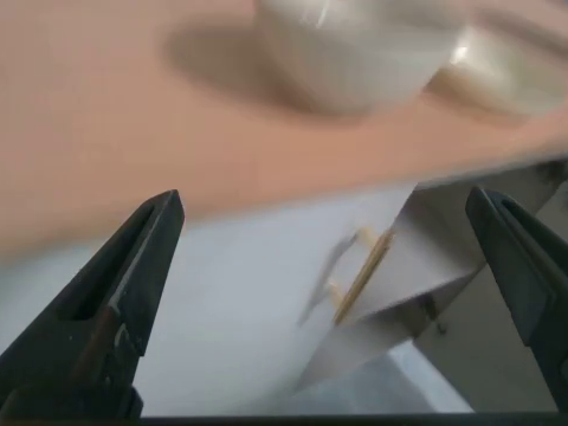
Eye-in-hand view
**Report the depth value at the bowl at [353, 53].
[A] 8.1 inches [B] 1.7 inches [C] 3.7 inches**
A

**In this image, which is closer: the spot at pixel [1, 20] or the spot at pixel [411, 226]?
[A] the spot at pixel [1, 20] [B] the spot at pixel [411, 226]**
A

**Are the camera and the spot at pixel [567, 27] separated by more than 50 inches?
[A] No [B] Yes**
A

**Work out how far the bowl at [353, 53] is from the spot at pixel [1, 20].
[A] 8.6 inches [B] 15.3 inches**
A

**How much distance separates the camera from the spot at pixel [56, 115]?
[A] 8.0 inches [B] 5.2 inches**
A

